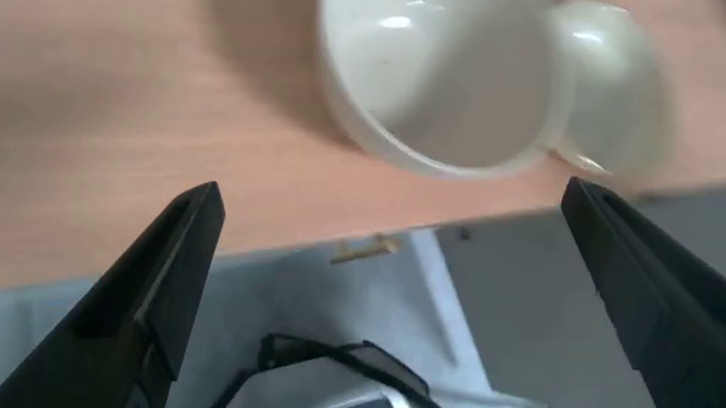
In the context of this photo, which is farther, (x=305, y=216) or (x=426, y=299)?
(x=426, y=299)

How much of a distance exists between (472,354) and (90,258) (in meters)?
1.120

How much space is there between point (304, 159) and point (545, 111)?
0.439 feet

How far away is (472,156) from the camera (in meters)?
0.253

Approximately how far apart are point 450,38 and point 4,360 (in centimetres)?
76.0

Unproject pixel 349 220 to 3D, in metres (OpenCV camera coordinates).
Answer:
(-0.007, 0.008, 0.242)

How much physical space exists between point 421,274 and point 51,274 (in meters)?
0.984

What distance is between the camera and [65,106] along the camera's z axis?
7.76 inches

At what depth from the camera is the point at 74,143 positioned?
7.69 inches

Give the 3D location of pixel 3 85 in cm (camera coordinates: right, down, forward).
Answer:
(-15.0, -4.9, 18.9)

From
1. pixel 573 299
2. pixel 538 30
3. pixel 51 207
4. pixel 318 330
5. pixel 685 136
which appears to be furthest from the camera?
pixel 318 330

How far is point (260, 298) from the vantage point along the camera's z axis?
3.131ft

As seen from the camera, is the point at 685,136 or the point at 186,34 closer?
the point at 186,34

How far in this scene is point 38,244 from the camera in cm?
18.1

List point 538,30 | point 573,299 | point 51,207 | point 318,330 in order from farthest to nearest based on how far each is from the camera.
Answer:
point 318,330
point 573,299
point 538,30
point 51,207

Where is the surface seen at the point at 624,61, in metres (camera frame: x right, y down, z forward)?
(0.213, -0.116, 0.374)

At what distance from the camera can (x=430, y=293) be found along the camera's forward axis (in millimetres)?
1124

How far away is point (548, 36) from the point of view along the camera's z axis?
0.847 ft

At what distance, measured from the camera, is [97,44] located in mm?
209

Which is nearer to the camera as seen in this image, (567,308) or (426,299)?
(567,308)

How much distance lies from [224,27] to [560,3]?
263 millimetres

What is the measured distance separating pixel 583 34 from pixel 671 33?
0.141m

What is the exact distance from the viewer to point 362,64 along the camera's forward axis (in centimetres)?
26.6
